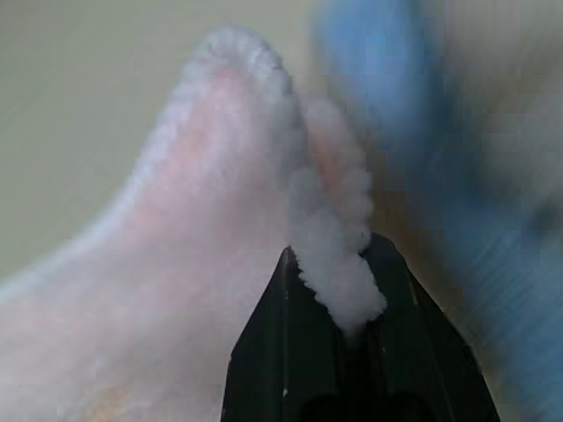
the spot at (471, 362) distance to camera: 63 mm.
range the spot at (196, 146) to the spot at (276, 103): 49 mm.
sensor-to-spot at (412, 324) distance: 65 mm.
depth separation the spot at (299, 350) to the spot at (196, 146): 79 mm.
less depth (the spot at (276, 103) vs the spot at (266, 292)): The spot at (266, 292).
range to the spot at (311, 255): 72 mm.
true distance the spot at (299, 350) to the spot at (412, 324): 16 mm.
